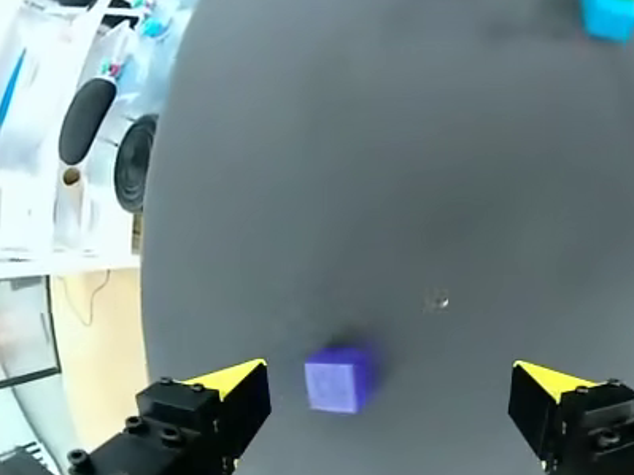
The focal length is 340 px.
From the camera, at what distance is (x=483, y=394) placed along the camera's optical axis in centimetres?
15.9

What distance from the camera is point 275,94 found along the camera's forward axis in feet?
0.736

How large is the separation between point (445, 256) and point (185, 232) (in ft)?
0.653

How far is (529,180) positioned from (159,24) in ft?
3.733

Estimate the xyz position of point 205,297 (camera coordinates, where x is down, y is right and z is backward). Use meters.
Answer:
(0.046, -0.088, -0.249)

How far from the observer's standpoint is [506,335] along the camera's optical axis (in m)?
0.155

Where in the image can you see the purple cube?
(342, 377)

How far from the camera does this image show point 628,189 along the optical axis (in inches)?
4.82

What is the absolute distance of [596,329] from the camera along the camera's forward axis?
130mm

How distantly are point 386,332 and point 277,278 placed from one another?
0.260ft

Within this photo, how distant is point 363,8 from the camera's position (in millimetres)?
197

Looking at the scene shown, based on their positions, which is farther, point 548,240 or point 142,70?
point 142,70

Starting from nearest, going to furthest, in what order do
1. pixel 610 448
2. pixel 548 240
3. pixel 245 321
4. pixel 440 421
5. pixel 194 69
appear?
pixel 610 448 → pixel 548 240 → pixel 440 421 → pixel 245 321 → pixel 194 69

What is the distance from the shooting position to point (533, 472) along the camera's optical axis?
0.458 ft

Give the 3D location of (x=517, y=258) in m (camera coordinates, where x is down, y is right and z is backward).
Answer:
(0.011, 0.104, -0.153)

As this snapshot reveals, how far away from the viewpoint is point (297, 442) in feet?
0.701

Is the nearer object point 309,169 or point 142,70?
point 309,169

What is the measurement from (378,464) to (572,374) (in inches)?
5.46
